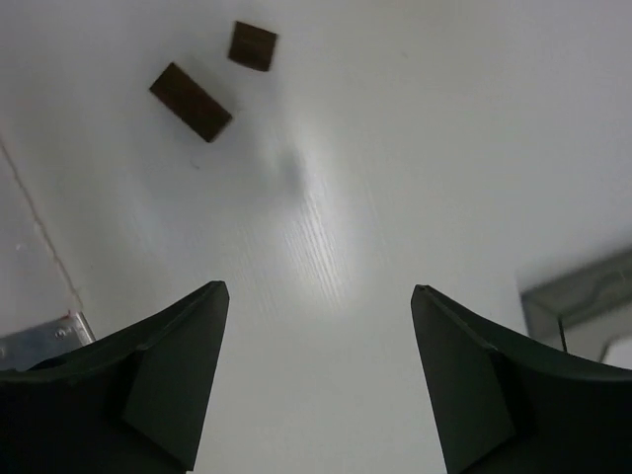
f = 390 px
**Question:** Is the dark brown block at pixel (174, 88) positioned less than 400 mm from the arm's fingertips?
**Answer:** yes

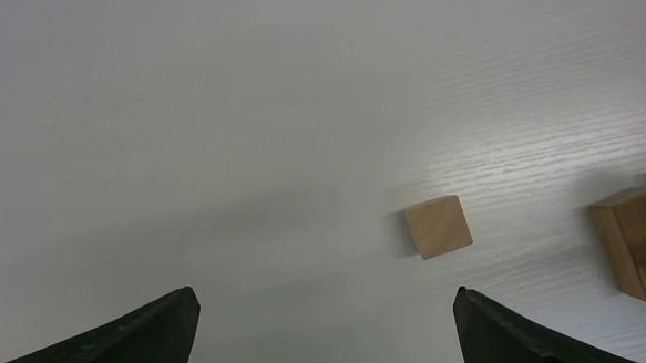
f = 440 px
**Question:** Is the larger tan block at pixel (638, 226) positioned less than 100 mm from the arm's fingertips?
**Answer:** no

